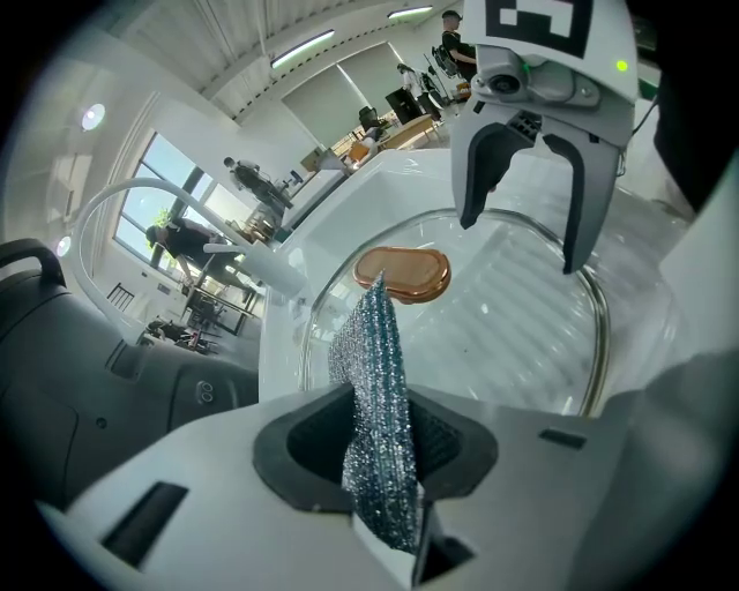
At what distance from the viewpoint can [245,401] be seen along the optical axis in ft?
0.894

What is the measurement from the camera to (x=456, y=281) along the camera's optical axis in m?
0.186

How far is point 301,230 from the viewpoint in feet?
1.580

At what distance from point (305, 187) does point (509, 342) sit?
1.524 meters

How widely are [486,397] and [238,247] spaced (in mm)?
369

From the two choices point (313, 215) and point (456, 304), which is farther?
point (313, 215)

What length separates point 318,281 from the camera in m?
0.303

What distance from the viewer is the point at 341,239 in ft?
1.588

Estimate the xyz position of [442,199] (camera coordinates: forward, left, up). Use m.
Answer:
(0.269, -0.123, 0.170)

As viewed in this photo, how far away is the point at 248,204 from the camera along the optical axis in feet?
11.078

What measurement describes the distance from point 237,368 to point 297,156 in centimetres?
484.7

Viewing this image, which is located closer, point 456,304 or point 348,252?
point 456,304

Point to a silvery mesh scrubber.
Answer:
[375,382]

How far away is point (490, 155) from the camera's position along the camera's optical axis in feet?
0.334

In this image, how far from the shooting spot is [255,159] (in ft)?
9.717

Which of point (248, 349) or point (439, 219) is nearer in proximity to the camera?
point (439, 219)

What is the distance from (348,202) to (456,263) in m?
0.369

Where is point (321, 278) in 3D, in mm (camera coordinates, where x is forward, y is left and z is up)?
(310, 93, 31)
